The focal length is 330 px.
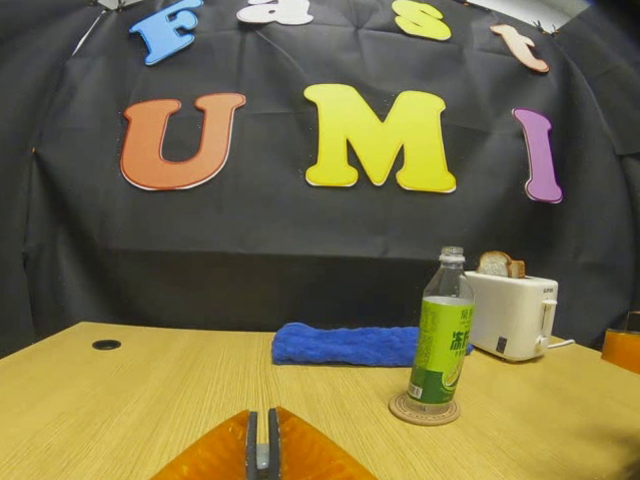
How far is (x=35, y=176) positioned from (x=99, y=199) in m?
0.236

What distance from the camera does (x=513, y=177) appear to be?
73.1 cm

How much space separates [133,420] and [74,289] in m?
0.559

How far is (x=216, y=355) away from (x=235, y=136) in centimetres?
52.7

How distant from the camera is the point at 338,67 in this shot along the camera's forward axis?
0.708 m

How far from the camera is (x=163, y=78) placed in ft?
2.279

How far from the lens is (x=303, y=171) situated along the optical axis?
671 millimetres

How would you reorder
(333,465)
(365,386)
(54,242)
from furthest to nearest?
(54,242)
(365,386)
(333,465)

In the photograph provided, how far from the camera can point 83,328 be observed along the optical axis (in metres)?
0.518

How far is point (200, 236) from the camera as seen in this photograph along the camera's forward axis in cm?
62.6

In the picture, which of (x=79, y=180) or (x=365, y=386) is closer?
(x=365, y=386)

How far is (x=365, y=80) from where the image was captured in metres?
0.701

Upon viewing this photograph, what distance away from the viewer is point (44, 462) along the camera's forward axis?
118mm

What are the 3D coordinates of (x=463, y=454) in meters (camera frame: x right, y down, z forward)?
(0.146, 0.210, 0.210)

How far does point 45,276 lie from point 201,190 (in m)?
0.480

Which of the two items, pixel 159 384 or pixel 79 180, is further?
pixel 79 180

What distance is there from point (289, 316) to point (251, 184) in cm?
32.2

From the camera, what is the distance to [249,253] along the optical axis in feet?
2.060

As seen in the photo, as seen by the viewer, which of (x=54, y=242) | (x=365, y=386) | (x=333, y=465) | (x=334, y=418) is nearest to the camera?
(x=333, y=465)

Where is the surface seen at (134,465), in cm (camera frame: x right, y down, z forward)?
(-14.0, 20.1, 16.1)

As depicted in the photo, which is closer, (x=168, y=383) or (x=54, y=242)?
(x=168, y=383)

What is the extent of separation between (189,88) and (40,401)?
0.818 metres

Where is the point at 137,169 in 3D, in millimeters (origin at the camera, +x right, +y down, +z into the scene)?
(-409, -201, 642)
